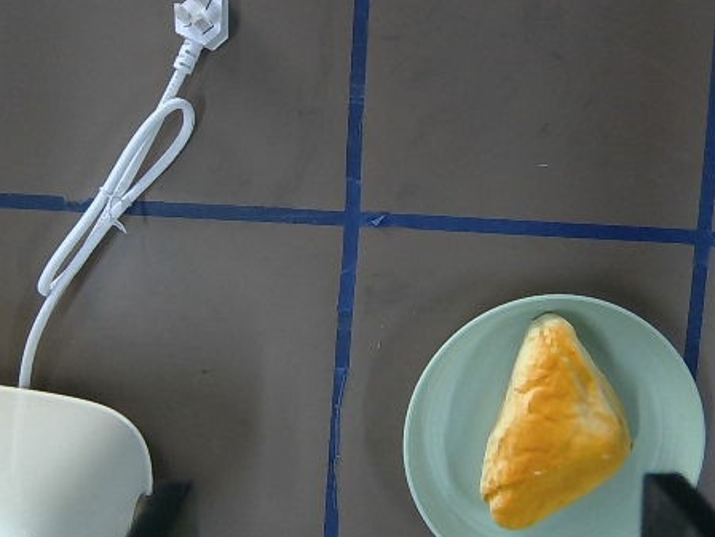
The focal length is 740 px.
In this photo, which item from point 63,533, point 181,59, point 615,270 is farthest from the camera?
point 615,270

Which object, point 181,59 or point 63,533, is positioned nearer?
point 63,533

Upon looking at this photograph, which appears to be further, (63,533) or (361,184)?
(361,184)

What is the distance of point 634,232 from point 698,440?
143mm

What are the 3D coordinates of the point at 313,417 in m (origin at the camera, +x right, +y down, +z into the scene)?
(-0.030, 0.102, 0.513)

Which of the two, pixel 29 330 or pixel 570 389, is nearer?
pixel 570 389

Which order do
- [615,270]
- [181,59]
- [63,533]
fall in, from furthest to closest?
[615,270], [181,59], [63,533]

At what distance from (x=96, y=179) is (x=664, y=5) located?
390mm

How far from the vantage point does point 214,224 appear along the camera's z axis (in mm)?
491

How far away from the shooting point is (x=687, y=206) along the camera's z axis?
0.491 metres

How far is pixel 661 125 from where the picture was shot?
48.2 cm

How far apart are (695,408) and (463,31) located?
0.291m

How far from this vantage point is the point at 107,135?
1.579 ft

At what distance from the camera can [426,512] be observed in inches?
19.62

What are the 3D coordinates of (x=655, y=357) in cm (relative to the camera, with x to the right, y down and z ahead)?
(19.6, 5.8, 48.8)

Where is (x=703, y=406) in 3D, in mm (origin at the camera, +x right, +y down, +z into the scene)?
(238, 95, 513)

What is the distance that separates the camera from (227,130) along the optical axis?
18.93 inches

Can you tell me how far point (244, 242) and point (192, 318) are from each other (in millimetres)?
63

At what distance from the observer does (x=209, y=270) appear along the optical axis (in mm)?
496

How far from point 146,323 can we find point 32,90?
0.170 m

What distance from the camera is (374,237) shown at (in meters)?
0.493

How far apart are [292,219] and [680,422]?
11.48 inches

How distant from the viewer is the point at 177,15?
1.469 feet
